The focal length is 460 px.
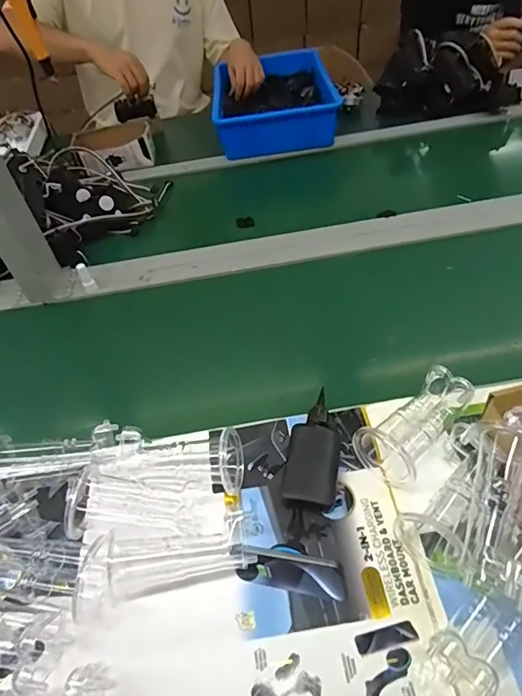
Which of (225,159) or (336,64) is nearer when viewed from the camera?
(225,159)

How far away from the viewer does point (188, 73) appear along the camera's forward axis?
1.348 m

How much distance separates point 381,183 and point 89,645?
1.115 metres

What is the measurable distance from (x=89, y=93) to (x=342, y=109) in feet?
2.595

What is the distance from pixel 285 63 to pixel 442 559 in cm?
132.6

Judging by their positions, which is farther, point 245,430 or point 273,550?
point 245,430

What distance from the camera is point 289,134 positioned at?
100.3 centimetres

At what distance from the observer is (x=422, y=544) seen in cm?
42.8

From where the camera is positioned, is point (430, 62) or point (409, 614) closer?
point (409, 614)

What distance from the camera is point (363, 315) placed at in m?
0.933

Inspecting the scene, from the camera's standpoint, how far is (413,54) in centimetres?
100.1

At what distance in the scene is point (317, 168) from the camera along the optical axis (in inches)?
44.20

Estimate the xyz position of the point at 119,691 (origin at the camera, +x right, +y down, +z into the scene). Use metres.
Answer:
(-0.119, 0.289, 0.385)

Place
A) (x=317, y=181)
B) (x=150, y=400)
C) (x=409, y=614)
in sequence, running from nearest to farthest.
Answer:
(x=409, y=614) → (x=150, y=400) → (x=317, y=181)

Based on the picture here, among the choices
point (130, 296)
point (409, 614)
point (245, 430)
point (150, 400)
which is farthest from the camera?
point (150, 400)

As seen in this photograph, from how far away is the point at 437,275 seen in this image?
0.867 metres

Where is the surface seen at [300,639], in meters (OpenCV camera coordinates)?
(0.034, 0.252, 0.395)

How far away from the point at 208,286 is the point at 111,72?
0.627 m

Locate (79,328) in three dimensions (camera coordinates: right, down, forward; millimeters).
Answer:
(-327, -36, 821)

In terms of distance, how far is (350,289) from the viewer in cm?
91.5

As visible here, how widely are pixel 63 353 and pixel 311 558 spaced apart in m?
0.605

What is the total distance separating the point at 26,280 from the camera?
78.8 cm

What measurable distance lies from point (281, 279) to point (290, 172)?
1.207 feet
